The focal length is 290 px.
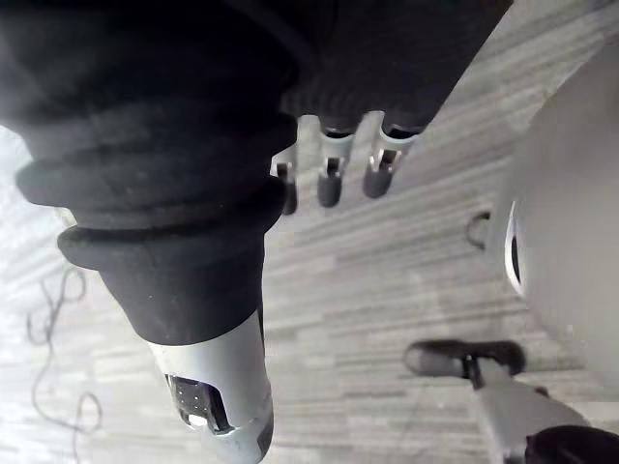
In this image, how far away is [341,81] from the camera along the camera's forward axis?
3.32 inches

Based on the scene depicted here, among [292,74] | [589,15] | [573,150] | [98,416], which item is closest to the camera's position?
[292,74]

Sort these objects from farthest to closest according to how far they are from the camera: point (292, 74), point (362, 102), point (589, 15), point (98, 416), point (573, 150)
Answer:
1. point (98, 416)
2. point (589, 15)
3. point (573, 150)
4. point (362, 102)
5. point (292, 74)

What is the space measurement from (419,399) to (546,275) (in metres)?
0.601

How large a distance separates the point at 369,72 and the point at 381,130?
54 mm

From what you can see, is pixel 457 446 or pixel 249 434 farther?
pixel 457 446

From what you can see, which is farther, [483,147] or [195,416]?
[483,147]

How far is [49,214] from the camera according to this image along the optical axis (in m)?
1.300

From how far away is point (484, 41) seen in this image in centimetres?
8.0

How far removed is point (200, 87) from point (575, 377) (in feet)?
2.385

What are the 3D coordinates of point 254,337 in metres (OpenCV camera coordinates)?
(-0.013, 0.025, 0.078)

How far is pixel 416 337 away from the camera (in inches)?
24.50

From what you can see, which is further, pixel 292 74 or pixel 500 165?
pixel 500 165

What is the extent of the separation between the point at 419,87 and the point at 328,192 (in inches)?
5.10

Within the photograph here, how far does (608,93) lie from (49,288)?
1779 mm

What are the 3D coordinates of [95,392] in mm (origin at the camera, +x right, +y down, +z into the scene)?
(-835, 604, 1166)

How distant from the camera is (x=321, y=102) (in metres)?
0.092

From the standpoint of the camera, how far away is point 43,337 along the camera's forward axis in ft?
4.515

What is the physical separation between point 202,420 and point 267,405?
2.2 centimetres

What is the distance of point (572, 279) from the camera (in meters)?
0.124

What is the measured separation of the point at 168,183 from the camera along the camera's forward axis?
0.050m

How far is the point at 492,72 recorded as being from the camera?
0.538 m

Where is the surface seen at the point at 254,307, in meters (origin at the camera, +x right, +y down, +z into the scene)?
(-0.012, 0.017, 0.076)
